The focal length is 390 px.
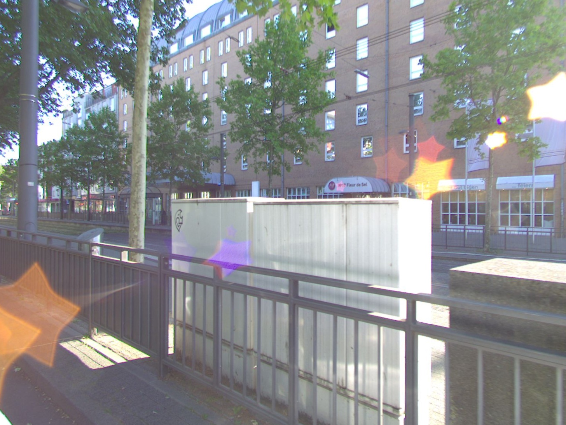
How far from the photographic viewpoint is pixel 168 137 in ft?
92.9

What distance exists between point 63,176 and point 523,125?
4618 centimetres

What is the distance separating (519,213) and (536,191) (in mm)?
7032

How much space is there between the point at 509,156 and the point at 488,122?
43.1 ft

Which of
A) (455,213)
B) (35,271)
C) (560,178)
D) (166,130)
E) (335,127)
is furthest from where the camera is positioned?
(335,127)

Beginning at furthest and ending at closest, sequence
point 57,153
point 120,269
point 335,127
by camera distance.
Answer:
1. point 57,153
2. point 335,127
3. point 120,269

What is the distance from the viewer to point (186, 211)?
337cm

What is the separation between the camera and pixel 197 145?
3202cm

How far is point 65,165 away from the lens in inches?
2132

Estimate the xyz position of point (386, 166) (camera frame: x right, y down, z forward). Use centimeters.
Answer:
(834, -362, 3119)

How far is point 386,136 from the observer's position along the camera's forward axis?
31095 mm

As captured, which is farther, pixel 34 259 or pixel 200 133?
pixel 200 133

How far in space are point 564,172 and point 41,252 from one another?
2714 cm

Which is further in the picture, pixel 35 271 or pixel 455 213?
pixel 455 213

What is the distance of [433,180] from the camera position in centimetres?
2867

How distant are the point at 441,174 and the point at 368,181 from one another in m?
5.23

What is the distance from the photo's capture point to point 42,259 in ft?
17.0

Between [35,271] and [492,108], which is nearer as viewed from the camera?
[35,271]

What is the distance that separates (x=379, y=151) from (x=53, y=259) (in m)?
29.5

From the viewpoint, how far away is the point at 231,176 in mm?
44827

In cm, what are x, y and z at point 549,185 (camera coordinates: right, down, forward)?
(1611, -160, 2341)

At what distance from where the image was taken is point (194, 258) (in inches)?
508

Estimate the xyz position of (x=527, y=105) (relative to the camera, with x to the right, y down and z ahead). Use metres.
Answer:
(8.19, -3.48, 12.91)
